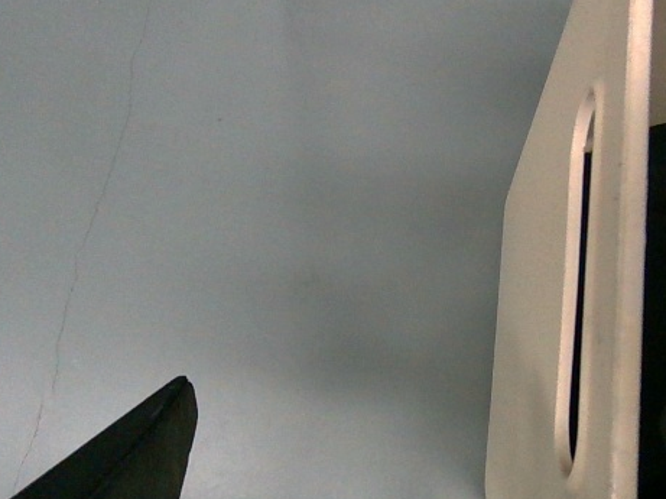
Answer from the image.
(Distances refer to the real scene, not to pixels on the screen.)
1. Distance between point (464, 363) and point (20, 382) please
Answer in a sentence.
The estimated distance from point (20, 382) to point (464, 363) is 25.0 centimetres.
2. What is the true 3D distance from point (379, 239) to point (283, 230)? Answer in a sentence.
The real-world distance between point (379, 239) and point (283, 230) is approximately 5.5 centimetres.
3. Estimate how far from the lens point (383, 117) is. Answer in a sentence.
The photo places point (383, 117) at a depth of 34.0 centimetres.
4. What's the depth of point (464, 363) in this frame? Answer in a sentence.
Relative to the camera, point (464, 363) sits at a depth of 30.0 centimetres.
5. How far into the scene is point (283, 230), counting from the camera? Answer in a sentence.
The distance from the camera to point (283, 230) comes out to 33.2 centimetres.
6. Distance of point (360, 142) from the lens? Answer in a sentence.
The z-distance from the camera to point (360, 142) is 33.9 centimetres.
